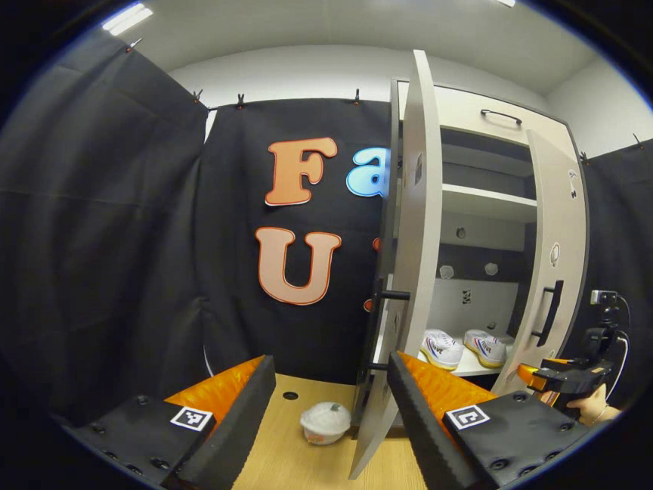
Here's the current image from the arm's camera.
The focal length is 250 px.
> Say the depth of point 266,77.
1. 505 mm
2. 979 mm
2. 979 mm
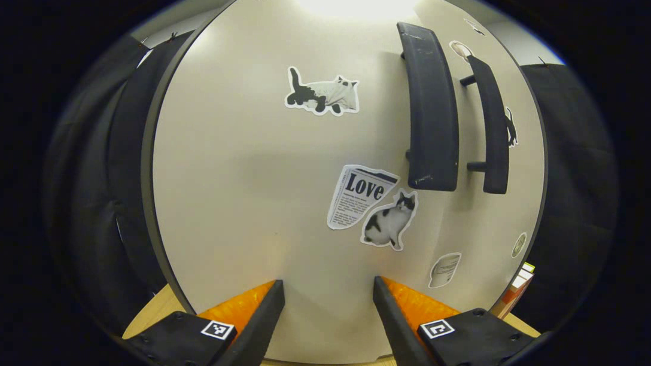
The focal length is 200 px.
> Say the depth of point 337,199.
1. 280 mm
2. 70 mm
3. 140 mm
3. 140 mm
